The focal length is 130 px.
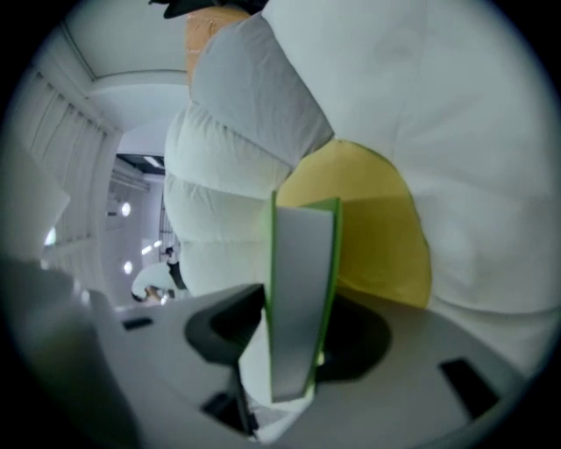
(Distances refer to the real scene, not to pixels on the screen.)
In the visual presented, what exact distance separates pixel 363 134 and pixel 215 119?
9.74 inches

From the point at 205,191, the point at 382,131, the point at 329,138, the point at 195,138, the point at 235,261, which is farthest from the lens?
the point at 235,261

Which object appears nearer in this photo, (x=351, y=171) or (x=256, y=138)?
(x=351, y=171)

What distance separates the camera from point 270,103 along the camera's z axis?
5.97 inches

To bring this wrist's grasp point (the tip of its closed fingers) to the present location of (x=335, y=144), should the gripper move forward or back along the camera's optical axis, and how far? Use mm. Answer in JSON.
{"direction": "forward", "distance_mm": 53}

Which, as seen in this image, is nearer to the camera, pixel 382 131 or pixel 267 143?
pixel 382 131

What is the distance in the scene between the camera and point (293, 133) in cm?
18.4

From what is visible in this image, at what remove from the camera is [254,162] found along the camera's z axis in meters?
0.25

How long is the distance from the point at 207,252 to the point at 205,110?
33.3cm

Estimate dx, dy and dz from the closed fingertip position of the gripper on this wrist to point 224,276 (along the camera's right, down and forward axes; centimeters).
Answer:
(-14.7, 9.0, 20.6)

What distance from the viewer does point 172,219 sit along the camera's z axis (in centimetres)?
31.9

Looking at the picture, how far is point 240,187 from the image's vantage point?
0.28m

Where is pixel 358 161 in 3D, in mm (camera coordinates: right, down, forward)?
(79, -64, 123)

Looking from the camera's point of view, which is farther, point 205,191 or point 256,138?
point 205,191

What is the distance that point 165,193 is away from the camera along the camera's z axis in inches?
11.81

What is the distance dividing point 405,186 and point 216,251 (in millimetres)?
389

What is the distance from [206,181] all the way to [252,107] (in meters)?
0.19

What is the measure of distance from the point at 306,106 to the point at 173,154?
30.6cm

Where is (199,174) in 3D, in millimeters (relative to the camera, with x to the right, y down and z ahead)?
(-189, -107, 257)

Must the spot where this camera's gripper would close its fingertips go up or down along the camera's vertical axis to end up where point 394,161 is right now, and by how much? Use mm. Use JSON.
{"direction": "up", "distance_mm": 108}

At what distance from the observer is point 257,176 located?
0.27 m

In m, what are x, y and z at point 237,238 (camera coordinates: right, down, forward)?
(-0.118, 0.042, 0.328)

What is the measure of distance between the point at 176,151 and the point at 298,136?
10.74 inches

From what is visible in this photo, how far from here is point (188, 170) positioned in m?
0.26

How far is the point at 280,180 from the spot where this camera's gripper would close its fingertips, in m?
0.22

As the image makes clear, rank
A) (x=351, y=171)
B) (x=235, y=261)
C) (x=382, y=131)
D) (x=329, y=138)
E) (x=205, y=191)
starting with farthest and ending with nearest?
(x=235, y=261), (x=205, y=191), (x=329, y=138), (x=351, y=171), (x=382, y=131)

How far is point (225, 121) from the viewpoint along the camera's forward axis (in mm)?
193
